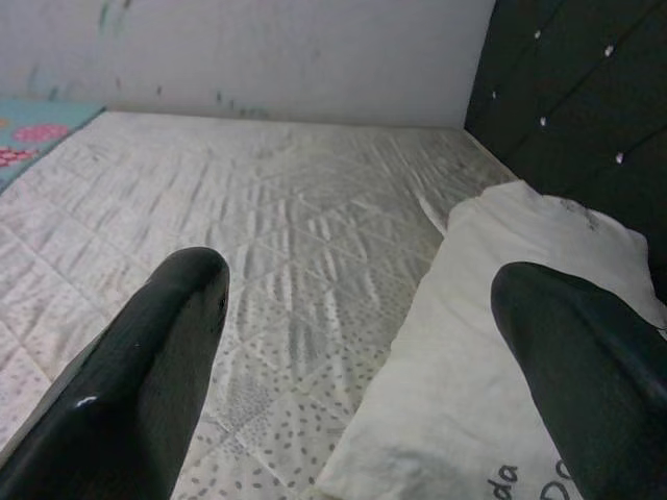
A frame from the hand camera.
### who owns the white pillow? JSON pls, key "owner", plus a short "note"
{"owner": null, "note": "can't tell from the photo"}

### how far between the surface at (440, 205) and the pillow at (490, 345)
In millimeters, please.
Roughly 582 millimeters.

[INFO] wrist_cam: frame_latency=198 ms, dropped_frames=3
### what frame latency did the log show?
198 ms

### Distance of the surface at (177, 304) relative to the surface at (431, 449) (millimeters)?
Roughly 367 millimeters.

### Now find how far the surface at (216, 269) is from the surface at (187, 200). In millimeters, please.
Roughly 834 millimeters.

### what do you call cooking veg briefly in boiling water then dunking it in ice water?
blanching

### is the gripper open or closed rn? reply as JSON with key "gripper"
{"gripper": "open"}

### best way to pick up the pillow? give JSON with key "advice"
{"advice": "pinch a soft edge or corner, grip firmly enough that it doesn't slip, and lift slowly"}

